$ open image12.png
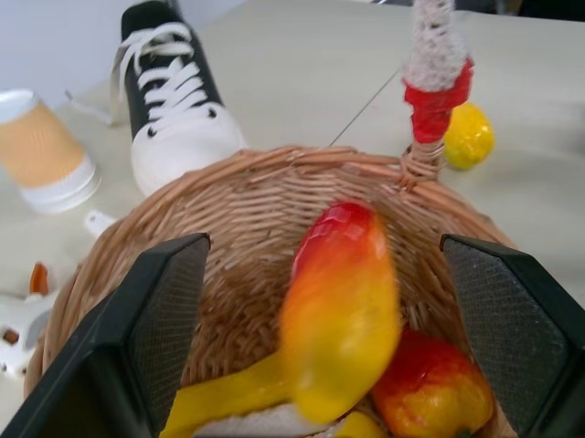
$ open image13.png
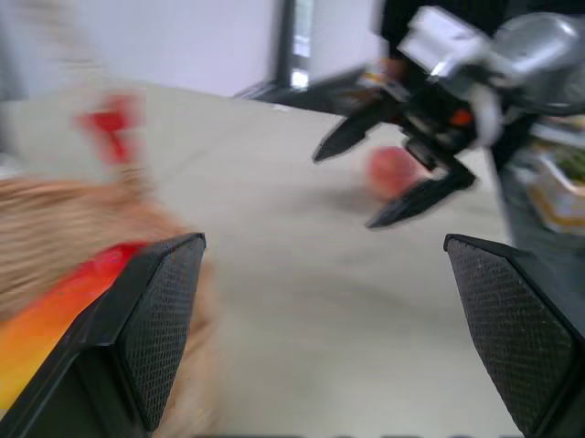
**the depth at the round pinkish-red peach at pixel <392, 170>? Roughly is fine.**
around 387 millimetres

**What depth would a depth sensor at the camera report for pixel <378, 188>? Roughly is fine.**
around 404 millimetres

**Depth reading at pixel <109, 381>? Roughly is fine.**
around 59 millimetres

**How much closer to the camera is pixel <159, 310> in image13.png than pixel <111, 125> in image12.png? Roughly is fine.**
368 millimetres

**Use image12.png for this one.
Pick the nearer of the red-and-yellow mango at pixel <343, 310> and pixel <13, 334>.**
the red-and-yellow mango at pixel <343, 310>

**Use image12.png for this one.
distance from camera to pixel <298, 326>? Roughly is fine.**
around 158 millimetres

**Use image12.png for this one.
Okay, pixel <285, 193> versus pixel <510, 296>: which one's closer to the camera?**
pixel <510, 296>

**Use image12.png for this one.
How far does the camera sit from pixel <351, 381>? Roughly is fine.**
around 149 millimetres

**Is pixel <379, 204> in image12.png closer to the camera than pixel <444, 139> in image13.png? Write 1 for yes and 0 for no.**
1

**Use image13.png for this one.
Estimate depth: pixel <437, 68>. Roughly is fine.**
around 224 millimetres

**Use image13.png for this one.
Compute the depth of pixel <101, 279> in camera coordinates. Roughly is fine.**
around 183 millimetres

